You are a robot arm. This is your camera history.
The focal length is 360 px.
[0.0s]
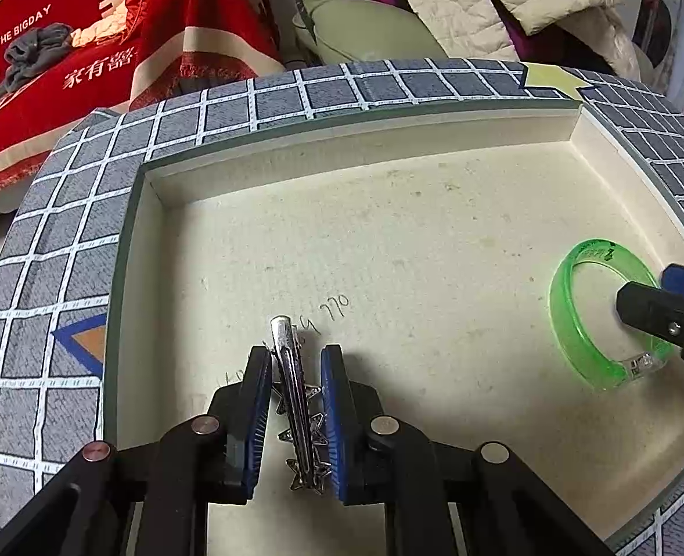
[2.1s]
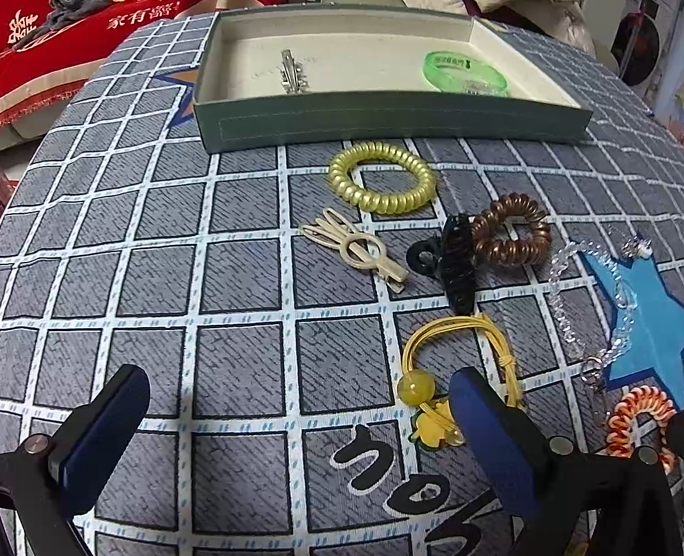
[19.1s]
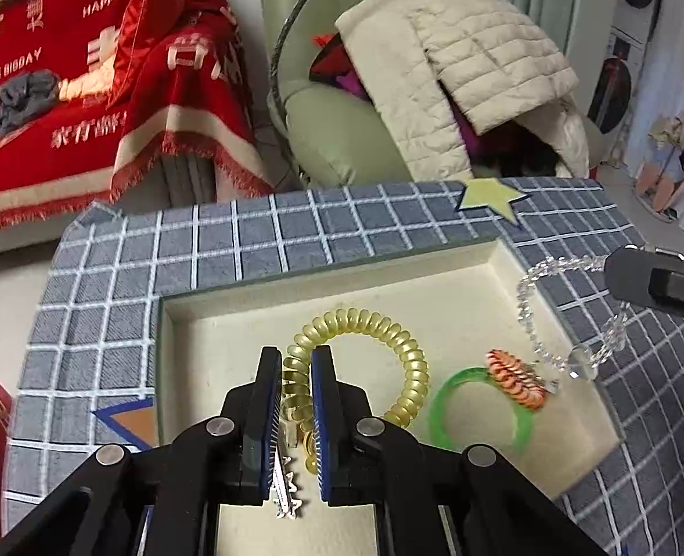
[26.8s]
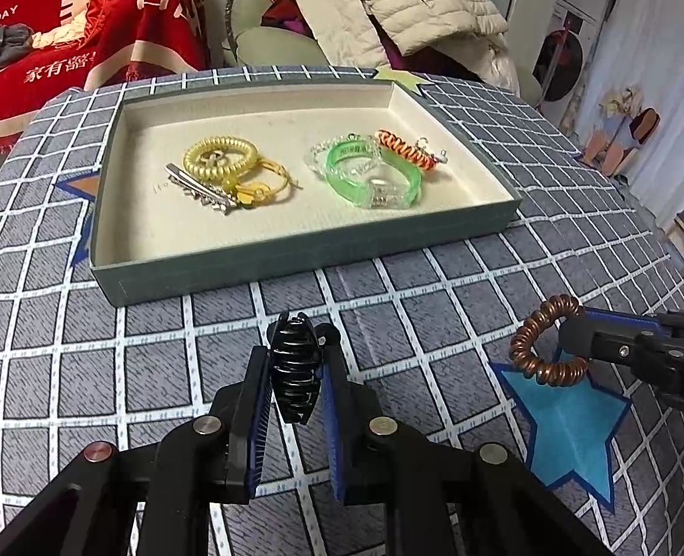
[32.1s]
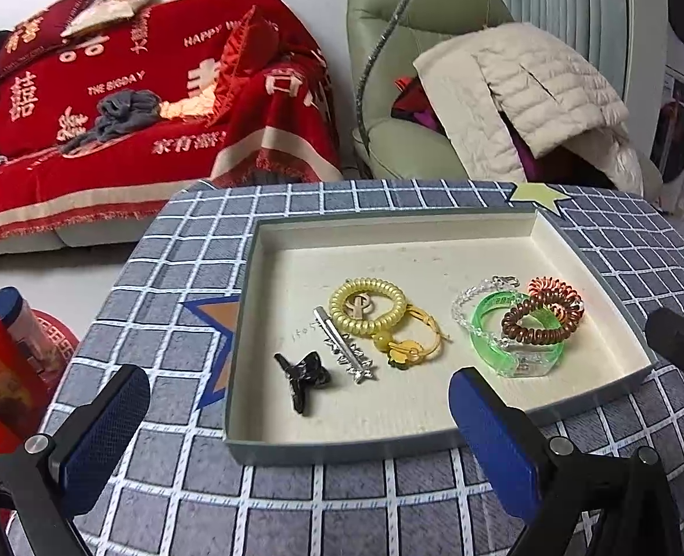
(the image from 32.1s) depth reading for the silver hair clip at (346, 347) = 9.2 inches
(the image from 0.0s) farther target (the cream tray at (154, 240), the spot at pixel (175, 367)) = the cream tray at (154, 240)
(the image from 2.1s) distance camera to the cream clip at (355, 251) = 6.2 inches
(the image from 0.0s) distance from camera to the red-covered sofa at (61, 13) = 28.0 inches
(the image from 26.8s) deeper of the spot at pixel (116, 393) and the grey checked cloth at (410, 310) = the grey checked cloth at (410, 310)
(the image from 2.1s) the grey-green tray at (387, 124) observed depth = 7.8 inches
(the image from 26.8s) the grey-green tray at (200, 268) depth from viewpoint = 6.8 inches
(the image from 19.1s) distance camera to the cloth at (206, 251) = 12.1 inches
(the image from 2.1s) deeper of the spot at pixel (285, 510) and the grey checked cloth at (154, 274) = the grey checked cloth at (154, 274)
